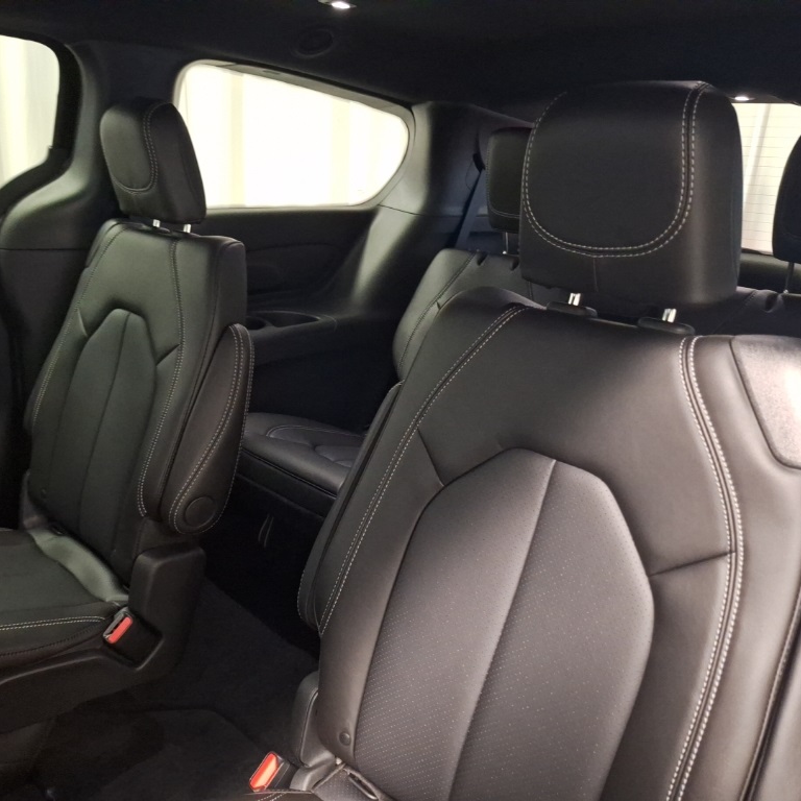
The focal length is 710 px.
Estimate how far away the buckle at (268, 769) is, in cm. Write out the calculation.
Edge pixels: (281, 755), (255, 792)
True span ≈ 5.7 cm
Apparent span = √((281 - 255)² + (792 - 755)²) = 45 px
Depth = focal length × true span / apparent span = 710 × 5.7 / 45 = 89.9 cm
